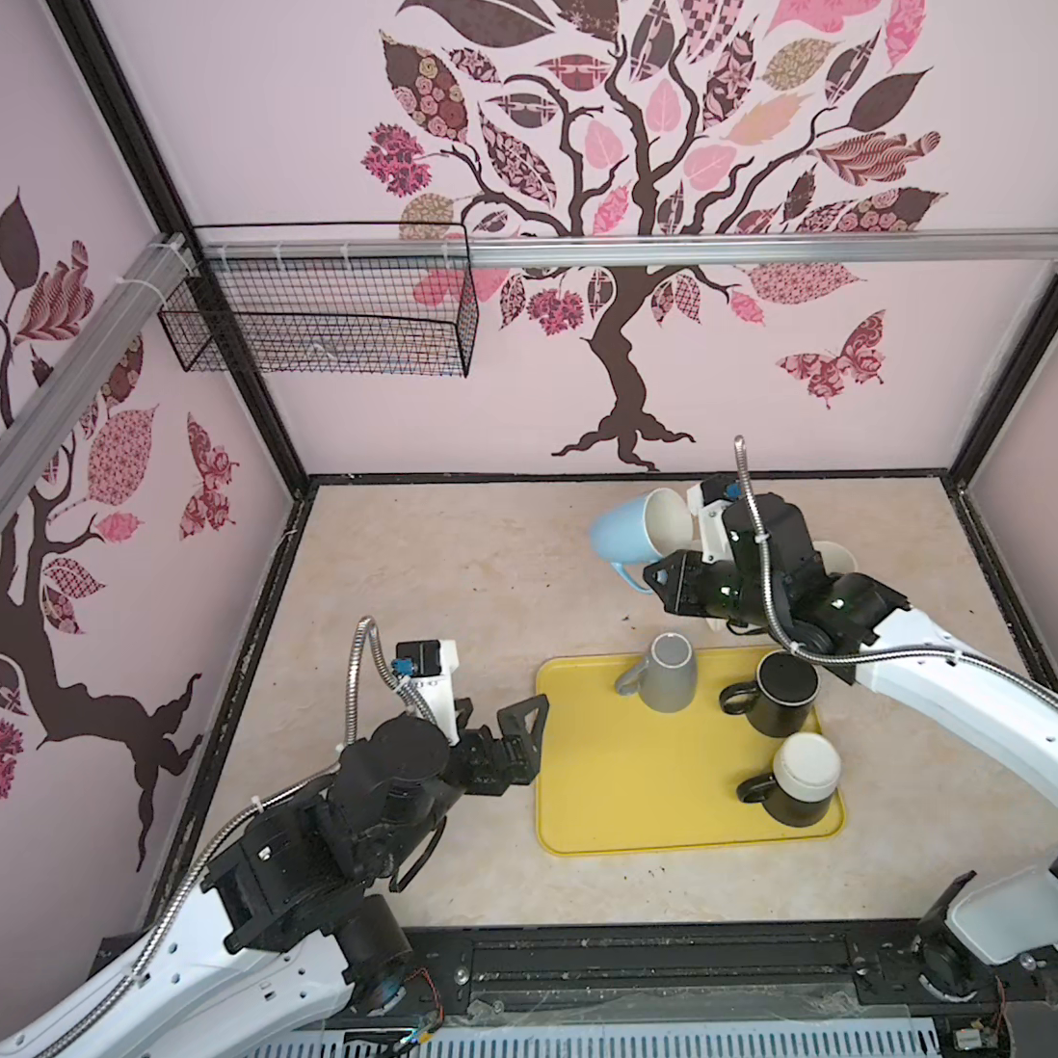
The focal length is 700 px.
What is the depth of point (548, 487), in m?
1.224
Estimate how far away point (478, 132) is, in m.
0.846
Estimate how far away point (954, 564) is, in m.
1.116
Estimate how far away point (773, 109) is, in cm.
82.9
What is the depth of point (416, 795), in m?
0.489
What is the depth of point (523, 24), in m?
0.761
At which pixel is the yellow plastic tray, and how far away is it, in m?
(616, 770), 0.913 m
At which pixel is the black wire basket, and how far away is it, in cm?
(305, 290), 96.1 cm
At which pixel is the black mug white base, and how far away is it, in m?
(806, 774), 0.792 m
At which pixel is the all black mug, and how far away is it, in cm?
(780, 700), 85.7 cm
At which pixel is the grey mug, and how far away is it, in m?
(664, 679), 0.925 m
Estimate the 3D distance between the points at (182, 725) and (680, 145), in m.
0.987
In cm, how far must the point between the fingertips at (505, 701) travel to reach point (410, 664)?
14.1
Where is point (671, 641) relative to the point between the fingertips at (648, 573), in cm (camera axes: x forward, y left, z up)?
10.8, -3.7, -9.2
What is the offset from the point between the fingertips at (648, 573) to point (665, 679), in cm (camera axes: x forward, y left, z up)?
13.1, -3.2, -14.6
